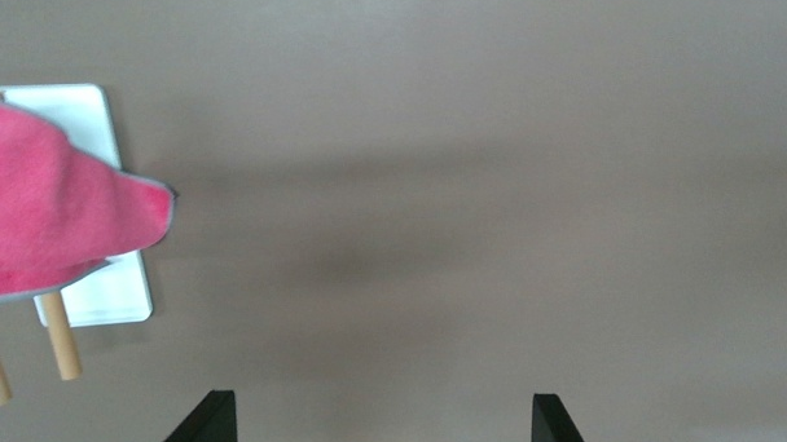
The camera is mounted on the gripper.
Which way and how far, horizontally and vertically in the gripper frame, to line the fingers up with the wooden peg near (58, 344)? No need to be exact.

29 centimeters to the left, 7 centimeters down.

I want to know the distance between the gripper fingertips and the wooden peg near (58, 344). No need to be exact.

38 centimeters.

